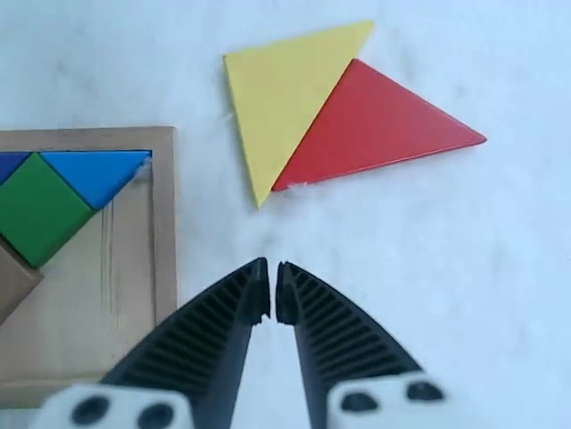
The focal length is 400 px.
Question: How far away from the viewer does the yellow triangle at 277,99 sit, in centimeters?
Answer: 17.9 centimeters

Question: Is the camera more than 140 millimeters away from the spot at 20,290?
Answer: yes

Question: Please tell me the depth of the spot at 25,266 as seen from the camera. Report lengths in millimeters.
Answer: 183 millimeters

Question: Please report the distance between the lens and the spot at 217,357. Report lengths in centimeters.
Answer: 9.1 centimeters

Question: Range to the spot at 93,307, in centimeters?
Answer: 18.5 centimeters

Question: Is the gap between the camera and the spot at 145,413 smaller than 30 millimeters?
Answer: no

